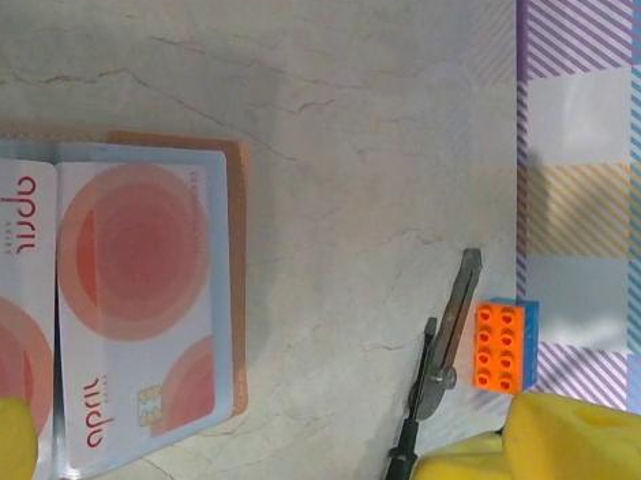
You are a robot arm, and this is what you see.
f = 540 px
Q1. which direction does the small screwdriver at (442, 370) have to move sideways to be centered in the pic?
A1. left

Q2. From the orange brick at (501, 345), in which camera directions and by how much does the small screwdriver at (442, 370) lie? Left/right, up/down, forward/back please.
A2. left 6.0 cm, then down 0.4 cm, then back 4.8 cm

